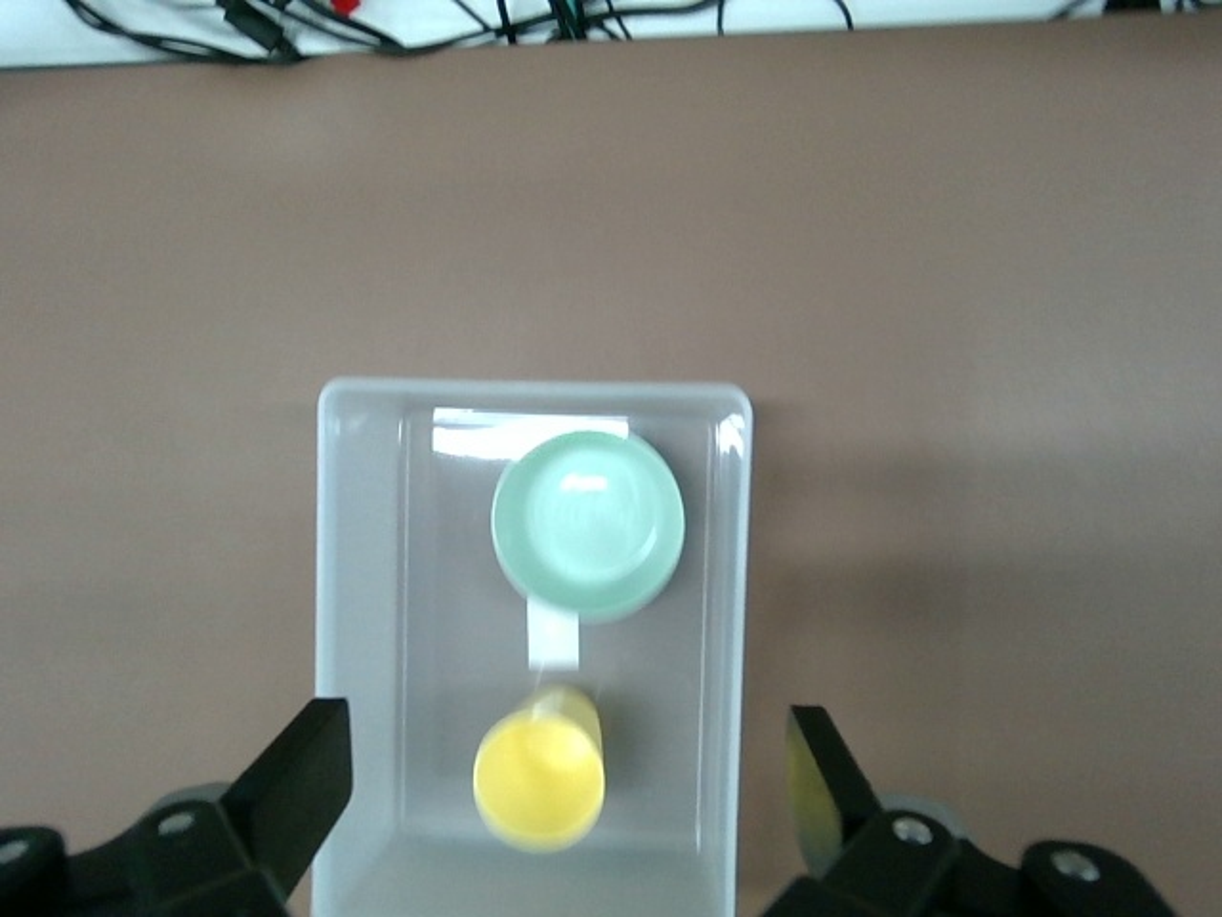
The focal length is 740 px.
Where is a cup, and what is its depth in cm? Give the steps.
Pixel: (541, 784)
Edge pixels: (474, 767), (602, 767)
Size in pixels = 602 - 474 = 128 px
Actual size: about 7.4 cm
Depth = focal length * actual size / size in pixels = 740 * 7.4 / 128 = 42.8 cm
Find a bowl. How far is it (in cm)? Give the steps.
Pixel: (587, 526)
Edge pixels: (491, 526), (684, 526)
Size in pixels = 684 - 491 = 193 px
Actual size: about 12.6 cm
Depth = focal length * actual size / size in pixels = 740 * 12.6 / 193 = 48.3 cm
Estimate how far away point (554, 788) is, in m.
0.442
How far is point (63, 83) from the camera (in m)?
0.533
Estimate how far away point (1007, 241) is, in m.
0.486
